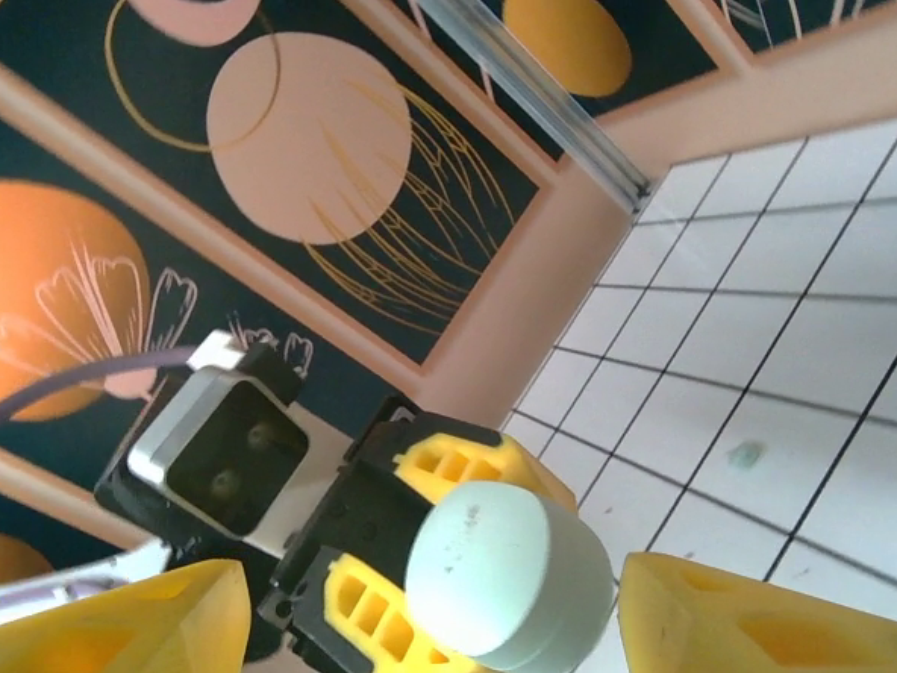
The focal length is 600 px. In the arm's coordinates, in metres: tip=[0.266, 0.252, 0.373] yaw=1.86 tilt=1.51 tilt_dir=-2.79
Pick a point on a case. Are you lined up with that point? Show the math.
Case: at (509, 579)
Spot straight below the gripper: below the image
Gap right in the image ~ -0.008 m
Gap up in the image ~ 0.022 m
Image right, in the arm's axes = (cos(yaw), sin(yaw)) = (cos(1.86), sin(1.86)) = (-0.285, 0.958)
Image up, in the arm's axes = (-sin(yaw), cos(yaw)) = (-0.958, -0.285)
Move = gap right * image right + gap up * image up = -0.008 * (-0.285, 0.958) + 0.022 * (-0.958, -0.285) = (-0.019, -0.014) m
Target = tip + move = (0.266, 0.252) + (-0.019, -0.014) = (0.247, 0.238) m
Distance to move = sqrt((-0.019)**2 + (-0.014)**2) = 0.024 m
Lined up (within 0.02 m)? 0.024 >= 0.02, so no
